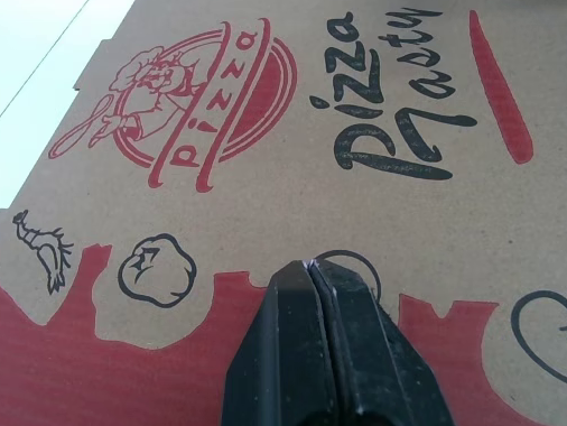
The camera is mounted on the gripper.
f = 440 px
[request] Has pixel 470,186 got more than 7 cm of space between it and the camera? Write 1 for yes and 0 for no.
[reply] 1
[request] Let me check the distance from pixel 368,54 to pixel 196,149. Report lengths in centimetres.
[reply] Roughly 6.3 cm in a straight line.
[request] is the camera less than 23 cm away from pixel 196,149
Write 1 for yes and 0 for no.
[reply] 1
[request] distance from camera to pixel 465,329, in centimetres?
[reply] About 8.9 cm.
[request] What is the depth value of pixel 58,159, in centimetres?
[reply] 16.3 cm.
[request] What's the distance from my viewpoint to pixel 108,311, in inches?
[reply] Around 4.5 in.
